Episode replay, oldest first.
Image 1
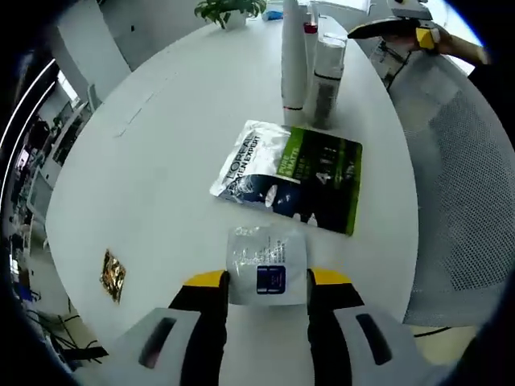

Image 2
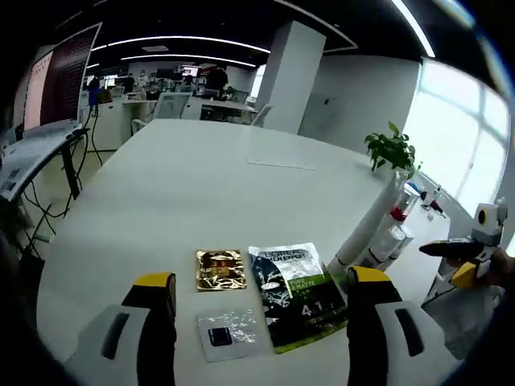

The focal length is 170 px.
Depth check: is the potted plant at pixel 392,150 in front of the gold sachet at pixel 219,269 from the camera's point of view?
no
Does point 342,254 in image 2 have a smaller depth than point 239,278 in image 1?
no
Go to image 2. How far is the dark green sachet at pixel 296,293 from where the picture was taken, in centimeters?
19.4 cm
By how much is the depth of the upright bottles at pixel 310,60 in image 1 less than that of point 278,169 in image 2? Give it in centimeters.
41.2 cm
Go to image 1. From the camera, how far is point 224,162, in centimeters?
20.5 cm
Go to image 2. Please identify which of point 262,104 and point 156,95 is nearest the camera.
point 156,95
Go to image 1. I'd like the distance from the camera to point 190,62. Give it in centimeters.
40.2 cm
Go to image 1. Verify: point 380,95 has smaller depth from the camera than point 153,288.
no
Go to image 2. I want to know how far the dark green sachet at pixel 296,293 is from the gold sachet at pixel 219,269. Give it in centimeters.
10.7 cm
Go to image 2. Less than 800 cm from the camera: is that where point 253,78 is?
yes
